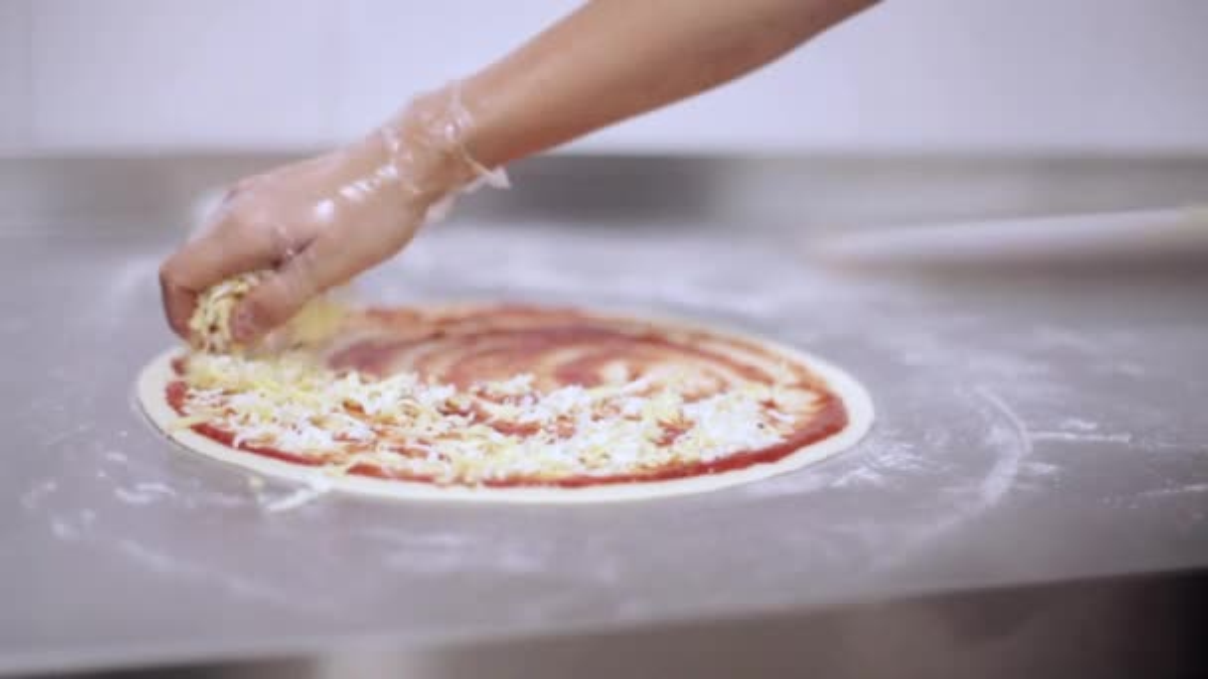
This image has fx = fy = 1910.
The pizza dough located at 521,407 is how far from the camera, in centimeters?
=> 90.2 cm.
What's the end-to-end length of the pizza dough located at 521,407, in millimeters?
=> 340 mm.
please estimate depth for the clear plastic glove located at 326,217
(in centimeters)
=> 92.1 cm.
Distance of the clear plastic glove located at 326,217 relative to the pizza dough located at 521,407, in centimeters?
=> 13.3 cm.
